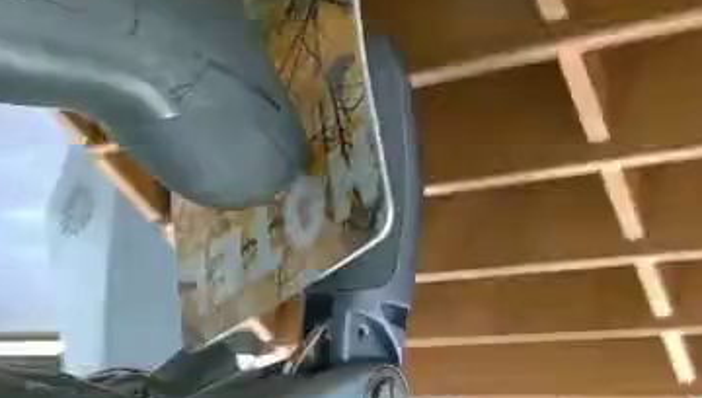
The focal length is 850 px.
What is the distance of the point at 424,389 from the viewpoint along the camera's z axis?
24.2 cm

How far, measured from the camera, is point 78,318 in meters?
1.331

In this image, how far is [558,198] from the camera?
187mm

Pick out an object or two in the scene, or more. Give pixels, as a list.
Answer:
- card (334, 172)

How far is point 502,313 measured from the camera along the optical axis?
21.4cm
